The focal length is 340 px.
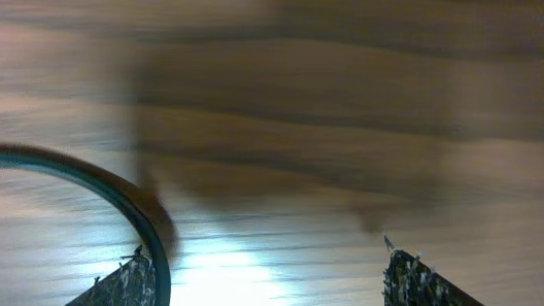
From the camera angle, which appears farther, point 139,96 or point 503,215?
point 503,215

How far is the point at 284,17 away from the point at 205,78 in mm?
30

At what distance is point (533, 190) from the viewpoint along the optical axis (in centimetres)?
11.9

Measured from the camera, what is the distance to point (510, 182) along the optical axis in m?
0.118

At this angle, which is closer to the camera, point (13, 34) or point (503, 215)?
point (13, 34)

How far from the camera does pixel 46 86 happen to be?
0.316ft

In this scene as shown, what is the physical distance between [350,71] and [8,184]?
111 mm

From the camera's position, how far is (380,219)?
0.115 metres

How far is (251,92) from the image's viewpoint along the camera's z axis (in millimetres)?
103

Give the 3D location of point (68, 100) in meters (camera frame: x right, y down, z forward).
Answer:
(-0.060, -0.016, 0.097)

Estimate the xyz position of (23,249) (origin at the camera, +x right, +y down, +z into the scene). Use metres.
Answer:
(-0.079, 0.031, 0.102)

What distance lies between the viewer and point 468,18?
0.107 m

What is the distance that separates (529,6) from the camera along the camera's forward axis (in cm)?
10.9

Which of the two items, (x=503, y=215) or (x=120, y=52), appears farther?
(x=503, y=215)

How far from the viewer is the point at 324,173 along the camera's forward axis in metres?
0.110

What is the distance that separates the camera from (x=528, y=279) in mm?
125

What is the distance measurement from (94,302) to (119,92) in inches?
2.34

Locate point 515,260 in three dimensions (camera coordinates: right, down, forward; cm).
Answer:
(9.0, 4.0, 12.3)

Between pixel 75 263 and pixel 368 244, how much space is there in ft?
0.320

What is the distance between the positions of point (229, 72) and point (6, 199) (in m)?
0.078

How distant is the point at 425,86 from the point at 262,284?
0.085 metres
